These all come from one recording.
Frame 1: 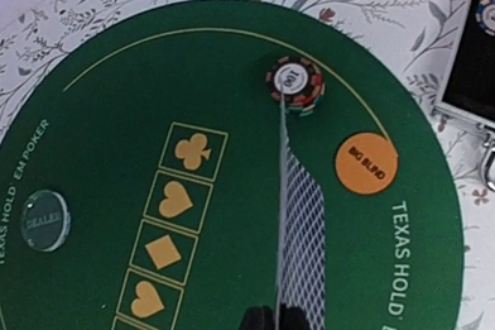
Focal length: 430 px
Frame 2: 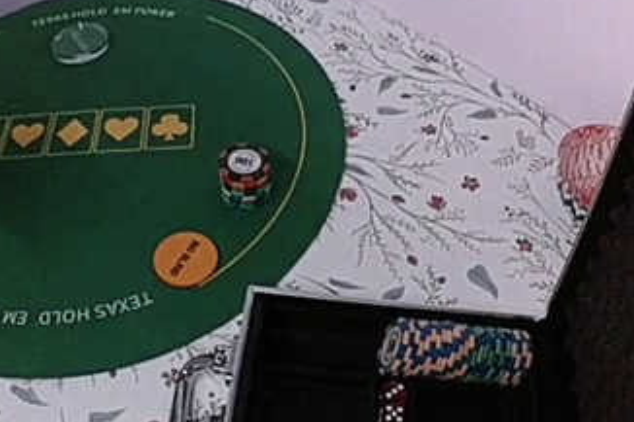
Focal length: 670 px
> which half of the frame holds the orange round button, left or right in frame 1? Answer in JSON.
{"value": "right"}
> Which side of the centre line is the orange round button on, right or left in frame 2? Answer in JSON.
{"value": "left"}
